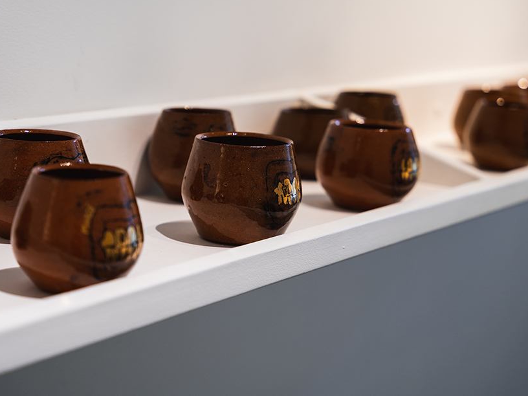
The scene depth at the small brown vessel @ x=77, y=226 is 749 millimeters.
The 3D distance between the cup rim @ x=244, y=133 and the small brown vessel @ x=77, y=226 comes to 217 millimeters.
Along the camera's viewing axis, the cup rim @ x=244, y=133 is 925 millimeters out.
Pixel x=92, y=43 and pixel x=271, y=178 differ in depth, and the closer of them is pixel x=271, y=178.
Taking depth into account, pixel x=497, y=167 and pixel x=92, y=43 are 462 millimeters apart.
Pixel x=497, y=167 has a depth from the camera of 1221 millimeters.
distance from pixel x=271, y=178 to pixel x=173, y=279 is roughly 135 millimeters
The estimated depth of pixel x=173, y=279 from the camera is 770 millimeters.
